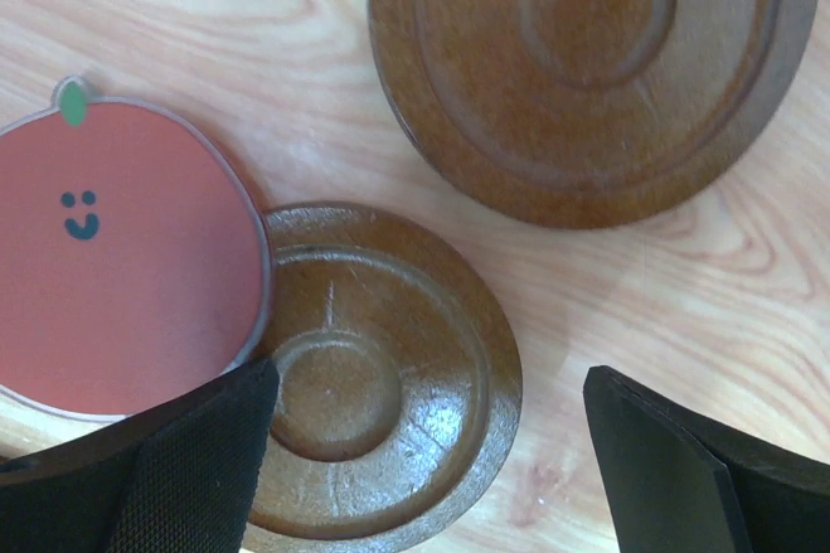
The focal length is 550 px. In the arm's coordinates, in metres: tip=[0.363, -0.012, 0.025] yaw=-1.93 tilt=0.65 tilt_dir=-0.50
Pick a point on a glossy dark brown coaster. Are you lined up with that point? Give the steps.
Glossy dark brown coaster: pixel (388, 302)
Spot straight below the gripper: (424, 367)
Error right in the picture ≈ -0.010 m
Error up in the picture ≈ 0.019 m
Picture right, in the arm's axes = (cos(yaw), sin(yaw)) = (cos(-1.93), sin(-1.93)) = (-0.352, -0.936)
Picture up, in the arm's axes = (-sin(yaw), cos(yaw)) = (0.936, -0.352)
Move = error right × picture right + error up × picture up = -0.010 × (-0.352, -0.936) + 0.019 × (0.936, -0.352) = (0.021, 0.003) m
Goal = tip + move = (0.363, -0.012) + (0.021, 0.003) = (0.384, -0.009) m
Length of the move = √(0.021² + 0.003²) = 0.021 m
Lined up (within 0.02 m)? 0.021 ≥ 0.02, so no
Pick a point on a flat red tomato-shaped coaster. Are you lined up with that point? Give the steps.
Flat red tomato-shaped coaster: pixel (95, 260)
Spot straight below the gripper: (424, 367)
Error right in the picture ≈ -0.086 m
Error up in the picture ≈ 0.031 m
Picture right, in the arm's axes = (cos(yaw), sin(yaw)) = (cos(-1.93), sin(-1.93)) = (-0.352, -0.936)
Picture up, in the arm's axes = (-sin(yaw), cos(yaw)) = (0.936, -0.352)
Move = error right × picture right + error up × picture up = -0.086 × (-0.352, -0.936) + 0.031 × (0.936, -0.352) = (0.059, 0.070) m
Goal = tip + move = (0.363, -0.012) + (0.059, 0.070) = (0.422, 0.058) m
Length of the move = √(0.059² + 0.070²) = 0.092 m
Lined up (within 0.02 m)? 0.092 ≥ 0.02, so no
